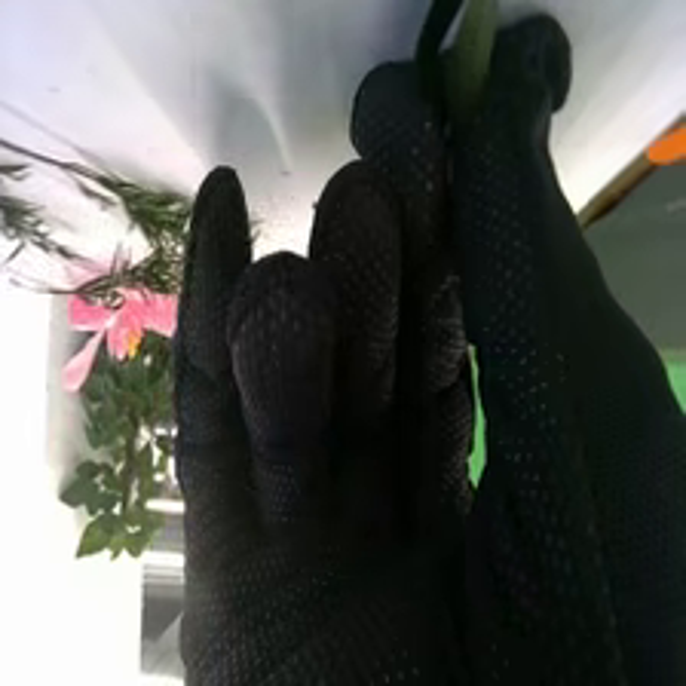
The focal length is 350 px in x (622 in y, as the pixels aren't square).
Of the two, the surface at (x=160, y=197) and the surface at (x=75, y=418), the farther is the surface at (x=75, y=418).
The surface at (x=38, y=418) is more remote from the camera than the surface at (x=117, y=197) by 221 cm.
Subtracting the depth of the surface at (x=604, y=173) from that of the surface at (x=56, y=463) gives 233 cm.
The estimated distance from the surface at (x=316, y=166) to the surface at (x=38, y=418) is 307 cm.
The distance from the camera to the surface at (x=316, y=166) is 13 cm.
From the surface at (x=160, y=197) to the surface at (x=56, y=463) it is 310 cm.
